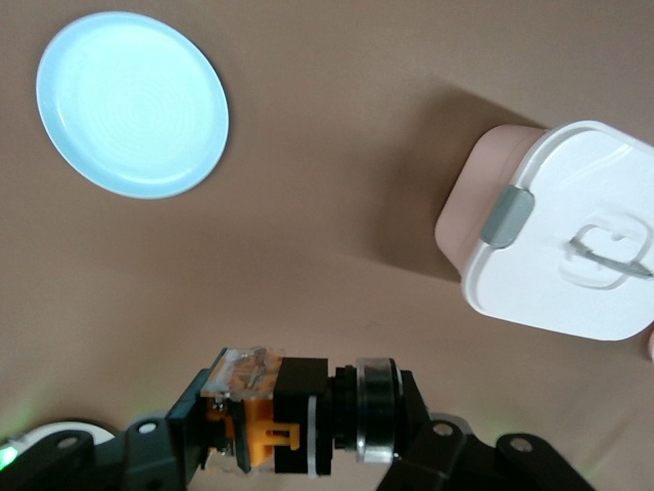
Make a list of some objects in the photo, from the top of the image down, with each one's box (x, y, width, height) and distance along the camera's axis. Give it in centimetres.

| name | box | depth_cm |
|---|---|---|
| light blue plate | [37, 12, 192, 186] | 42.0 |
| pink box with white lid | [435, 121, 219, 219] | 43.7 |

